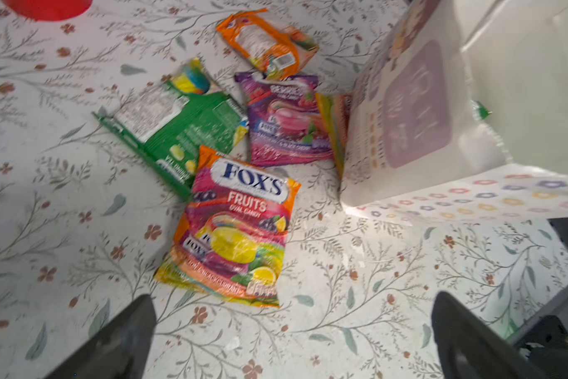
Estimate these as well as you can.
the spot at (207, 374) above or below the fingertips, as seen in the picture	below
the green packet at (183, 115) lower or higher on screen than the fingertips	higher
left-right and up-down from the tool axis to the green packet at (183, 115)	left: 13 centimetres, then down: 3 centimetres
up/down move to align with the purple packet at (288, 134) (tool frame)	down: 7 centimetres
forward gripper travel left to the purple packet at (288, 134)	30 centimetres
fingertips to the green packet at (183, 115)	30 centimetres
